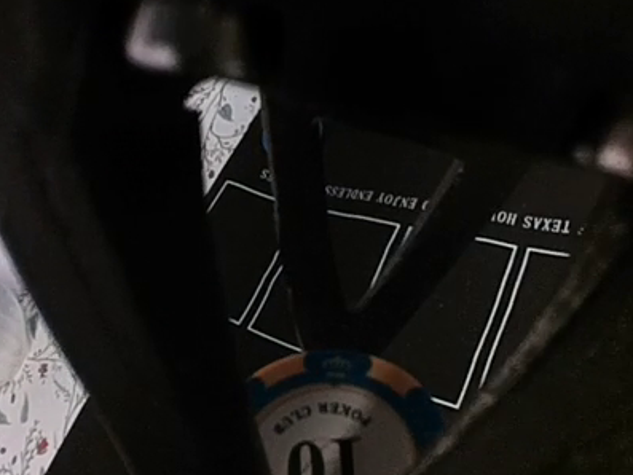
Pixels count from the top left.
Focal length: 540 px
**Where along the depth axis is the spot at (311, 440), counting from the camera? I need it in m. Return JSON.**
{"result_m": 0.079}

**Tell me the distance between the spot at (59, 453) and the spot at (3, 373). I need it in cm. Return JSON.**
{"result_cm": 12.8}

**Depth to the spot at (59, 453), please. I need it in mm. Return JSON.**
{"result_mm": 348}

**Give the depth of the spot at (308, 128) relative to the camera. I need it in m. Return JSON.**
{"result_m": 0.112}

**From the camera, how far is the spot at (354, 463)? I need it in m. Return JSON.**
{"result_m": 0.077}

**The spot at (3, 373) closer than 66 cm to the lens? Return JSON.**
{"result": true}

